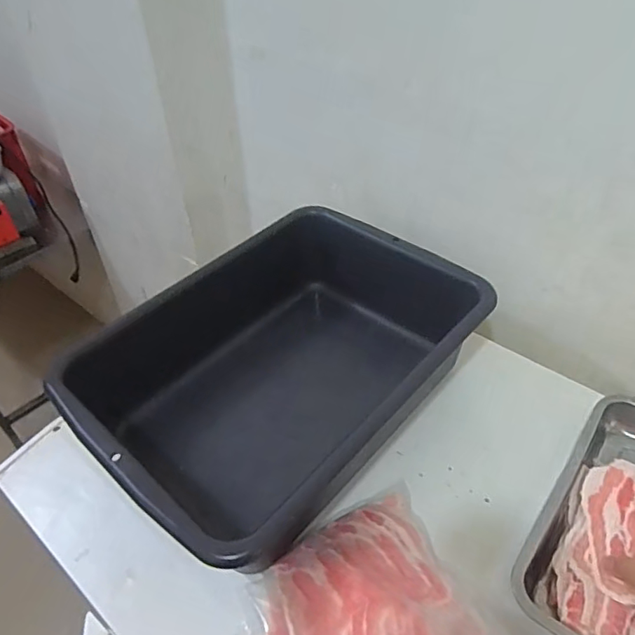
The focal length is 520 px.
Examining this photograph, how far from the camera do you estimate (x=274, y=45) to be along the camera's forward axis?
3.090 feet

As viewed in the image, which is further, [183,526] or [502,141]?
[502,141]

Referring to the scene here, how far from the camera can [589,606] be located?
529 mm

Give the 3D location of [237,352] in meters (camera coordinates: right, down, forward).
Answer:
(-0.127, 0.055, 0.824)

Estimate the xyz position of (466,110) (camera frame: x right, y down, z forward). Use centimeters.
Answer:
(23.3, -32.4, 81.4)

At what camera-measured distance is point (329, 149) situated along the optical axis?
98.4 centimetres

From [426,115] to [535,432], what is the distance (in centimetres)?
51.8

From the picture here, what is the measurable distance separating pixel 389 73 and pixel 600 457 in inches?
25.94

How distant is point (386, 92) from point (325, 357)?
1.482ft

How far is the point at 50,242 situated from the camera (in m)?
1.570

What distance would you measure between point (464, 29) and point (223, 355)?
0.611 metres

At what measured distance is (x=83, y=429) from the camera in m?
0.588

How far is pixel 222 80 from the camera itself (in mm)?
1078

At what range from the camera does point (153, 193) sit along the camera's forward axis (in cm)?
124.3

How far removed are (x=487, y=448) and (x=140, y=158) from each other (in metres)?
1.000

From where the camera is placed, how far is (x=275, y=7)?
902 millimetres

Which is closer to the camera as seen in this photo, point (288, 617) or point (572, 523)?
point (288, 617)

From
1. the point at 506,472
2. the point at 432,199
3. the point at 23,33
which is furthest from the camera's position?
the point at 23,33

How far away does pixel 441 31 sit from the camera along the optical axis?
0.786m

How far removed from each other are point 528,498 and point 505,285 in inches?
14.02

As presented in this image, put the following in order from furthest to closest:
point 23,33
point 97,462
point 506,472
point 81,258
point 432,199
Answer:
point 81,258 → point 23,33 → point 432,199 → point 506,472 → point 97,462

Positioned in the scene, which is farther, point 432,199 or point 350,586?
point 432,199

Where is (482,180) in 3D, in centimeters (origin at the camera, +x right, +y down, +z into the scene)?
(26.6, -22.0, 83.7)
